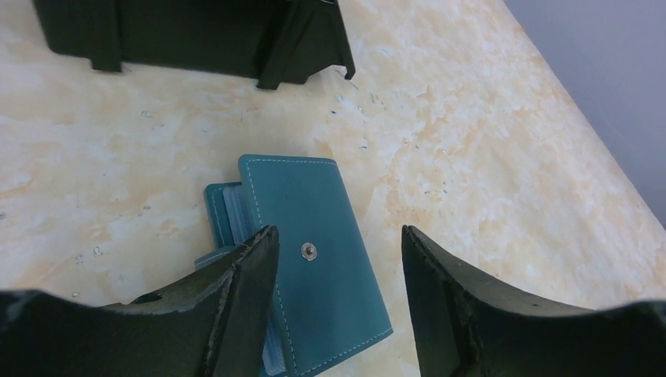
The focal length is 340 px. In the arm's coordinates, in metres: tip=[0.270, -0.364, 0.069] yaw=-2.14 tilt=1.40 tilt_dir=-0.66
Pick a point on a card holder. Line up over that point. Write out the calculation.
Card holder: pixel (322, 267)
Spot straight below the gripper: (317, 248)
Error right in the image ≈ 0.004 m
Error up in the image ≈ -0.010 m
Image right, in the arm's axes = (cos(yaw), sin(yaw)) = (cos(-2.14), sin(-2.14)) = (-0.539, -0.842)
Image up, in the arm's axes = (-sin(yaw), cos(yaw)) = (0.842, -0.539)
Move = error right · image right + error up · image up = 0.004 · (-0.539, -0.842) + (-0.010) · (0.842, -0.539) = (-0.011, 0.002) m
New position = tip + move = (0.270, -0.364) + (-0.011, 0.002) = (0.259, -0.362) m
Distance to move = √((-0.011)² + 0.002²) = 0.011 m
Lined up before moving (within 0.02 m)? 0.011 < 0.02, so yes
